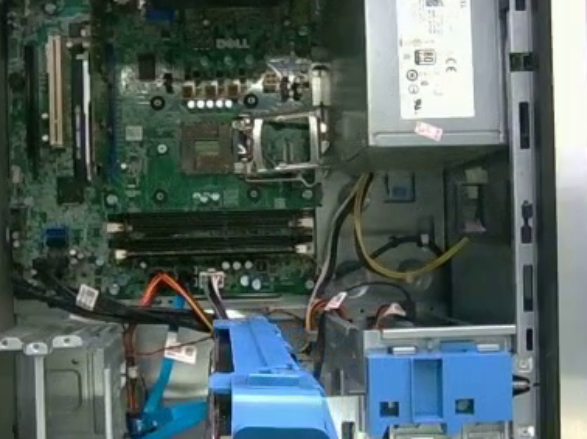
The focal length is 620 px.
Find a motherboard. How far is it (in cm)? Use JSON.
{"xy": [168, 129], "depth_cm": 49.4}
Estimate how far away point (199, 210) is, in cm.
49.4
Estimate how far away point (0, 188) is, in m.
0.471
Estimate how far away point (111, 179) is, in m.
0.492
